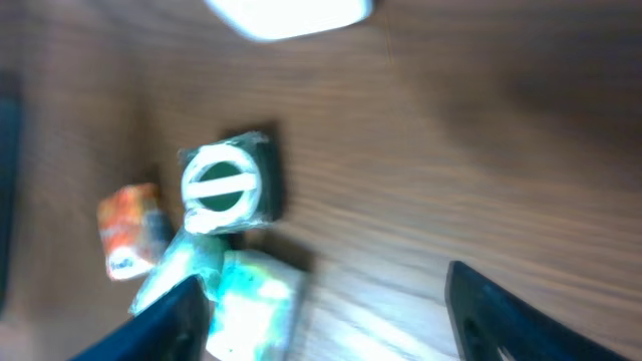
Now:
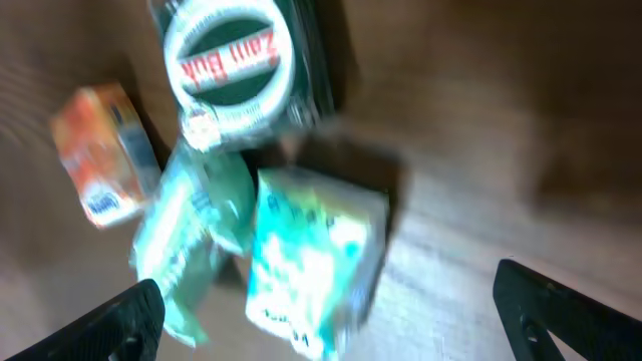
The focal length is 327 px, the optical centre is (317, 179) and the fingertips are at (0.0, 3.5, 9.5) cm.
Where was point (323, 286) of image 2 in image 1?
[262, 327]
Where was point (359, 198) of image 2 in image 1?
[290, 271]
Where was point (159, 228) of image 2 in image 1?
[160, 282]
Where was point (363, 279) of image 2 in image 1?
[287, 327]
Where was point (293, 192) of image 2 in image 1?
[250, 264]
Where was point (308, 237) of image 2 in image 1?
[257, 294]
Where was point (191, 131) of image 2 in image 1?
[189, 223]
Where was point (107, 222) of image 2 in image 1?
[121, 277]
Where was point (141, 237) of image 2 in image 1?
[145, 288]
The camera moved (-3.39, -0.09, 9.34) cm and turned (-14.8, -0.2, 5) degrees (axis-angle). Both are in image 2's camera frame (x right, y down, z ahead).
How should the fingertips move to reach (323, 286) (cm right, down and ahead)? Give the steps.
In image 1: (262, 327)
Lens distortion: small
With the camera's turn undone = (262, 327) rotated by (14.8, 0.2, -5) degrees = (276, 238)
Parallax in y = 238 - 286 = -48 px
Pixels from centre = 238 - 179 = 59 px
Depth = (focal length × move down - pixels from centre × move ahead) / parallax = (327 × (-0.09) - 59 × 9.34) / (-48) = (-29.43 - 551.06) / (-48) = -580.49 / (-48) = 12.1 cm
Right of the camera = (x - centre x) × depth / focal length = (323 - 317) × 12.1 / 327 = 0.2 cm
Down from the camera = (y - centre y) × depth / focal length = (286 - 179) × 12.1 / 327 = 4.0 cm
From the fingertips = (right, down, depth) - fingertips = (0.2, 4.0, 12.1) - (0.0, 3.5, 9.5) = (0.2, 0.5, 2.6) cm
Is that point where the fingertips would close? no
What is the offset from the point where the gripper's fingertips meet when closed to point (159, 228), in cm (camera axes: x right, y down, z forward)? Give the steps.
In image 1: (160, 282)
Lens distortion: small, but the parallax is too slight for a reliable depth
Estimated depth ≈ 15.4 cm
Right of the camera = (x - centre x) × depth / focal length = (159 - 317) × 15.4 / 327 = -7.4 cm
Down from the camera = (y - centre y) × depth / focal length = (228 - 179) × 15.4 / 327 = 2.3 cm
From the fingertips = (right, down, depth) - fingertips = (-7.4, 2.3, 15.4) - (0.0, 3.5, 9.5) = (-7.4, -1.2, 5.9) cm
Is that point where the fingertips would close? no
